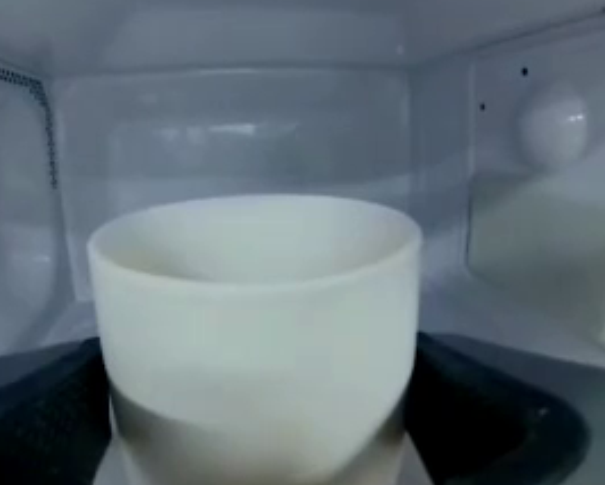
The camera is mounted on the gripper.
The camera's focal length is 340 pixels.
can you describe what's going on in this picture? a plain white cup is held between two dark gripper fingers, close to the camera. around it are the glossy, pale walls of a boxy enclosure that looks like the inside of a microwave. the light is dim and a bit bluish.
Which has the larger depth value, the surface at (492, 128) or the surface at (171, 121)? The surface at (171, 121).
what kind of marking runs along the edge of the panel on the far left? there's a band of small dark dots curving along its edge.
Which is closest to the camera between the surface at (419, 60) and the white cup seen at (255, 356)? The white cup seen at (255, 356).
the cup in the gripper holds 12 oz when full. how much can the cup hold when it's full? 12 oz
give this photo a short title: white cup inside a microwave
How far back from the lens is the surface at (98, 119)? 21.9 cm.
How far away does the surface at (208, 124) sit from the point where this was shot? 23.8 cm.
